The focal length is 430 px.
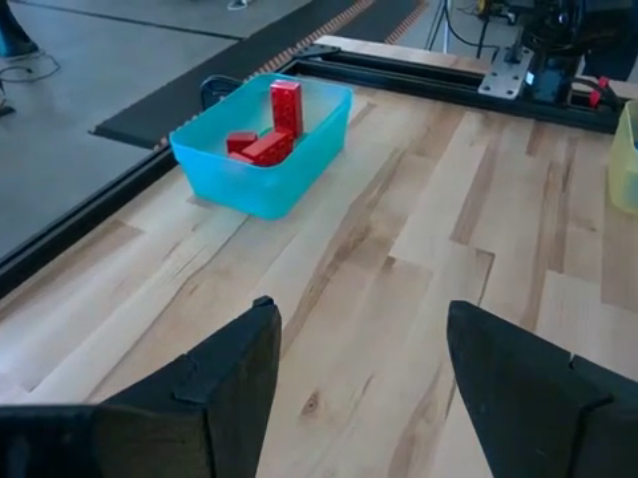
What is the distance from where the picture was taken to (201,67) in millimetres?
2665

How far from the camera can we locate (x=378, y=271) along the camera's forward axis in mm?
373

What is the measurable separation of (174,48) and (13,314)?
117.68 inches

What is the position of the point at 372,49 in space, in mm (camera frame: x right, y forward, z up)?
(92, 731, 322)

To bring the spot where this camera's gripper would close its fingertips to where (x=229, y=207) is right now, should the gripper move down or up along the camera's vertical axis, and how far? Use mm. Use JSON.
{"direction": "up", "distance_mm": 52}

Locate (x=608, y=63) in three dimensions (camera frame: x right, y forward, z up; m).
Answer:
(0.540, 0.789, 0.329)

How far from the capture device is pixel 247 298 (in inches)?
13.99

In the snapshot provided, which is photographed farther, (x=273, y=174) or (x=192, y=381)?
(x=273, y=174)

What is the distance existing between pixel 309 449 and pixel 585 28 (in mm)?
524

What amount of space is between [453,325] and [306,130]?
474 millimetres

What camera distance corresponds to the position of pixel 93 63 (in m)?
2.802

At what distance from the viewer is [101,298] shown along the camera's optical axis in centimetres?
35.8

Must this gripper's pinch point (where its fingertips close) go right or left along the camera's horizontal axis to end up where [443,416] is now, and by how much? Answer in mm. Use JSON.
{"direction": "right", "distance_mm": 70}

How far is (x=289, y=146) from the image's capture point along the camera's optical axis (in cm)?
49.5

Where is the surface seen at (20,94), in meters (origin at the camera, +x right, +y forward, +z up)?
(-1.724, 2.502, 0.833)

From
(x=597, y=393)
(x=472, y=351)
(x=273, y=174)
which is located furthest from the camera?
(x=273, y=174)

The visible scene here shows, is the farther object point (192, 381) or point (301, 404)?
point (301, 404)

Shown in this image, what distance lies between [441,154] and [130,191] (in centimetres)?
34.9

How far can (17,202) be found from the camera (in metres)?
1.792

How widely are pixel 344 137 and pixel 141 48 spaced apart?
2994 mm

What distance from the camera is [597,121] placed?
1.745 ft

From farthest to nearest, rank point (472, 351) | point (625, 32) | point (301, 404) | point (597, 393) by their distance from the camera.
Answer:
point (625, 32) → point (301, 404) → point (472, 351) → point (597, 393)

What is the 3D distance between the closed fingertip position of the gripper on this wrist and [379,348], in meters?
0.219

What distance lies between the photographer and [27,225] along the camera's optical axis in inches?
66.38

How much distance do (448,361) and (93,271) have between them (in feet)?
1.005

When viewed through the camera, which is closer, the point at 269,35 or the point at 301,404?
the point at 301,404

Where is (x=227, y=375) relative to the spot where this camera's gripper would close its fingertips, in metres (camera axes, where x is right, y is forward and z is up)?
(-0.026, -0.042, -0.001)
